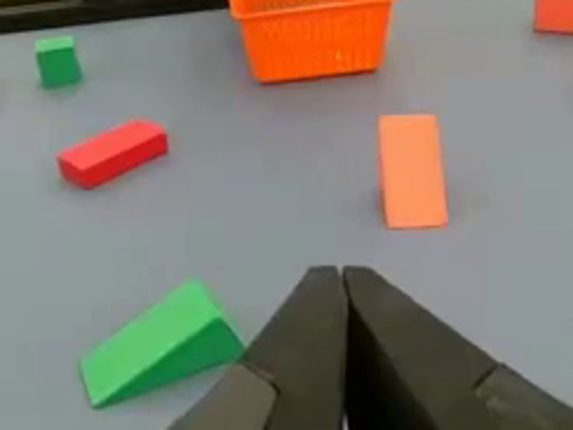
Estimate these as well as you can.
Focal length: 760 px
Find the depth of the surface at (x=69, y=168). 43.5 cm
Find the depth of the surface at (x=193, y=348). 29.9 cm
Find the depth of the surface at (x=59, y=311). 34.4 cm
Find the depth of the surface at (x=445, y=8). 64.5 cm
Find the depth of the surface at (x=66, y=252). 38.1 cm
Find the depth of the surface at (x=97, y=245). 38.5 cm
